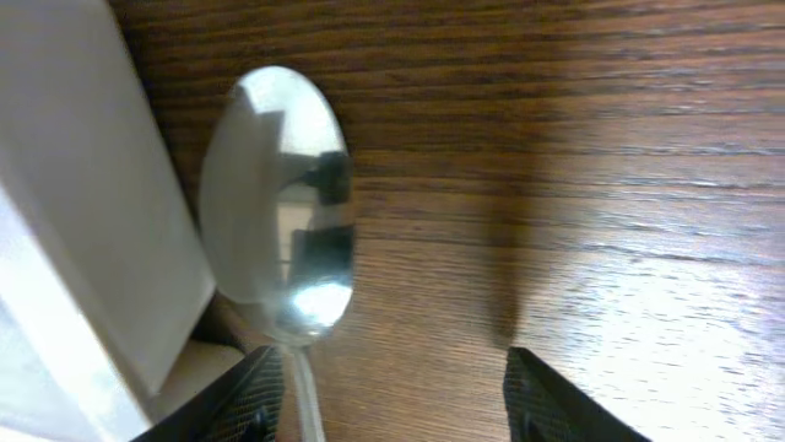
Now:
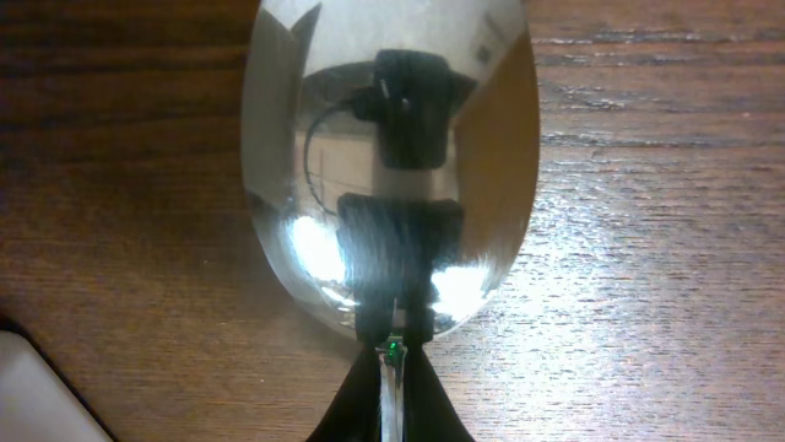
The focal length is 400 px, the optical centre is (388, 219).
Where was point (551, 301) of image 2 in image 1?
[605, 375]
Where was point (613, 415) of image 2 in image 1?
out of view
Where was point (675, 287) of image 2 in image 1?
[727, 380]
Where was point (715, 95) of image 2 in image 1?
[734, 225]
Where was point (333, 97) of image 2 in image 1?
moved
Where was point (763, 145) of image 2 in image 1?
out of view
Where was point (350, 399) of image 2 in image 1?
on the gripper
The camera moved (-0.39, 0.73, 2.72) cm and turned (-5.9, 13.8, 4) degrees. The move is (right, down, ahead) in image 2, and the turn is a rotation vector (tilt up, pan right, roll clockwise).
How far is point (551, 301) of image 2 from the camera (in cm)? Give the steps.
In image 1: (605, 375)
Lens distortion: small
With the camera's turn undone = (605, 375) rotated by (5.9, -13.8, -4) degrees = (496, 307)
Parallax in x = 496 - 551 = -55 px
Pixels from centre = 496 - 388 = 108 px
Depth = (focal length * move right - pixels from centre * move ahead) / parallax = (400 * (-0.39) - 108 * 2.72) / (-55) = (-156 - 293.76) / (-55) = -449.76 / (-55) = 8.2 cm
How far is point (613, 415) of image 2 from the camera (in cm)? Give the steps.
In image 1: out of view, so can't triangulate
Depth ≈ 10.8 cm
